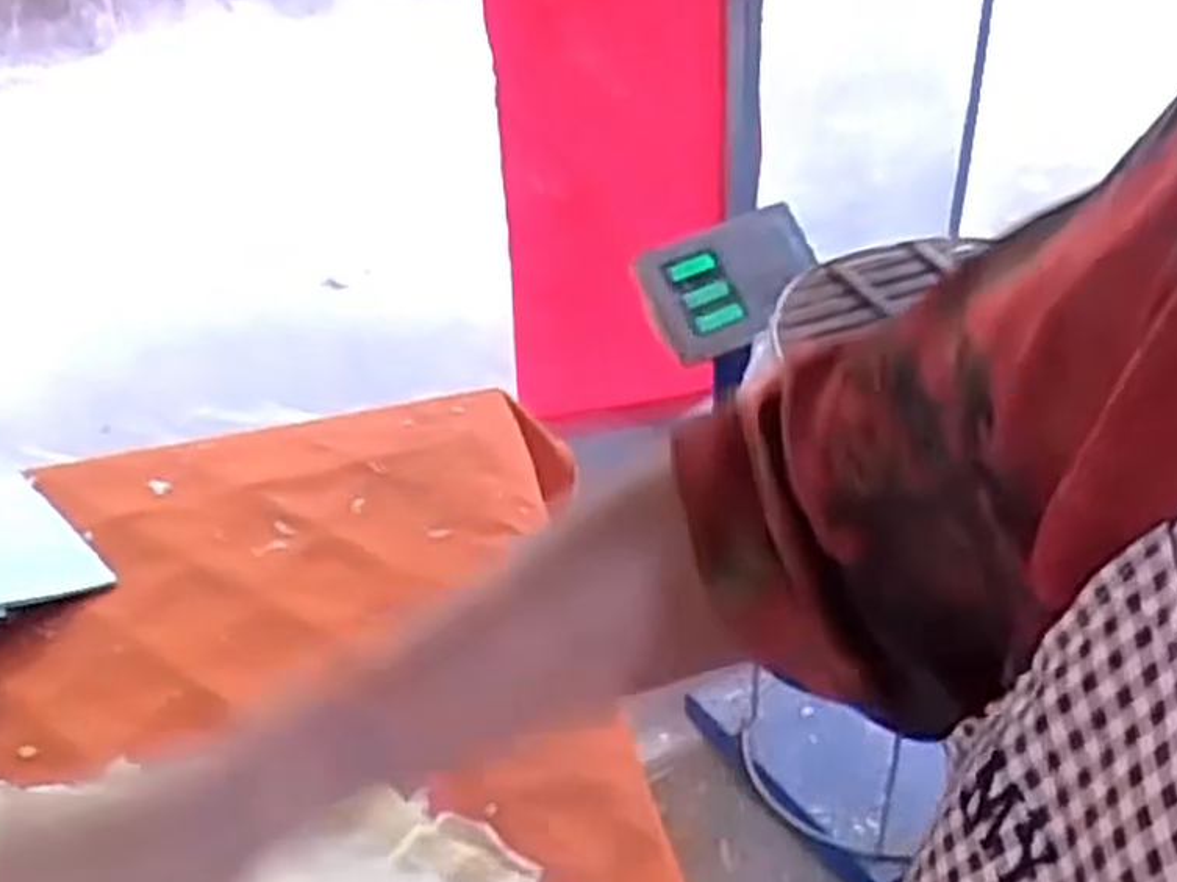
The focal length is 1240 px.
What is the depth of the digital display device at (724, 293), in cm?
146.1
